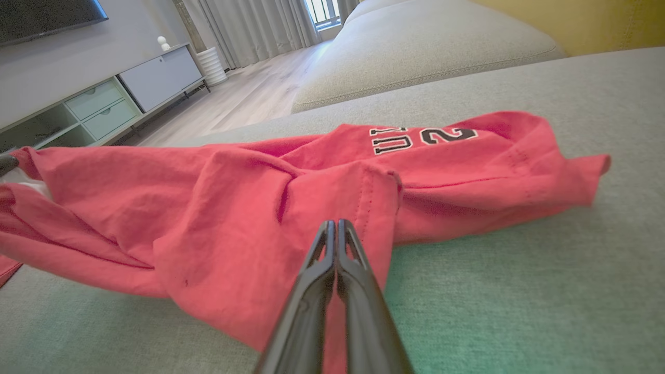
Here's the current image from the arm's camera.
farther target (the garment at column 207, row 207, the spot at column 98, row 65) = spot at column 98, row 65
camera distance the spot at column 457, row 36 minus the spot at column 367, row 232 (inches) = 15.8
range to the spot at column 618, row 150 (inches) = 6.0
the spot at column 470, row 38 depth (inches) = 19.2
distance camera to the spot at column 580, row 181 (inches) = 4.2
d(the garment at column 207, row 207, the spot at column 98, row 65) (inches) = 116.5
